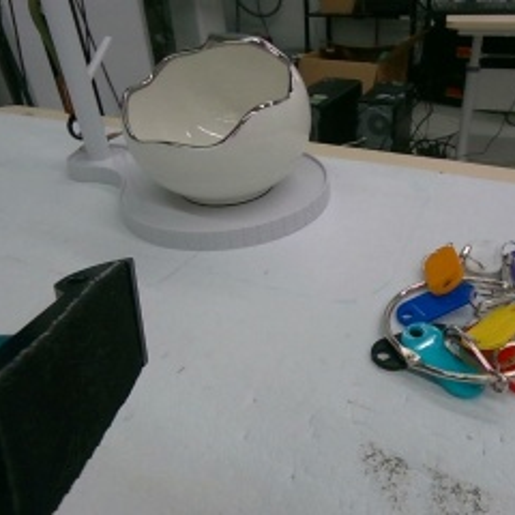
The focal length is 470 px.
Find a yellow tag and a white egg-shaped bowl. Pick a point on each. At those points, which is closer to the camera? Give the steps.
Yellow tag: pixel (494, 331), depth ≈ 22.3 cm
White egg-shaped bowl: pixel (217, 112), depth ≈ 38.2 cm
Comparison: 22.3 < 38.2
Closer: yellow tag
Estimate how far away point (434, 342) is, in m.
0.230
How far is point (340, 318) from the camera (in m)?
0.259
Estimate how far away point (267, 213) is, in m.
0.332
